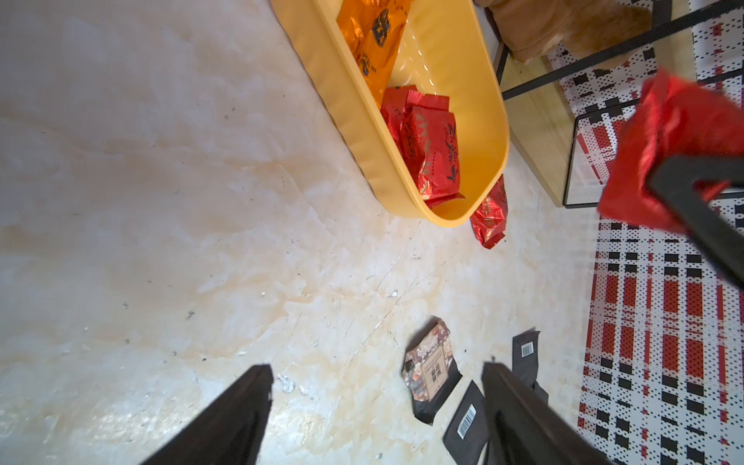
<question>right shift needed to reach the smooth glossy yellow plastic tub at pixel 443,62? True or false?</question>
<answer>true</answer>
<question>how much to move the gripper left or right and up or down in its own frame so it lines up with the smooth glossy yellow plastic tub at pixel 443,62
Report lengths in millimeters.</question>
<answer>In the tool frame, pointing the fingers straight at the smooth glossy yellow plastic tub at pixel 443,62 calls for a shift of 72 mm to the right and 112 mm up.</answer>
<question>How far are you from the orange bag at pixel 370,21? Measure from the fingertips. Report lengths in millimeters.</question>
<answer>259 mm from the fingertips.</answer>
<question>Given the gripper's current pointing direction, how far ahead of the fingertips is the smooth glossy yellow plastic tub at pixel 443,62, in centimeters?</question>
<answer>The smooth glossy yellow plastic tub at pixel 443,62: 25.9 cm.</answer>
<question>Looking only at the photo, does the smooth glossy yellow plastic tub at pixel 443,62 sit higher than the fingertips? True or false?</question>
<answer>True.</answer>
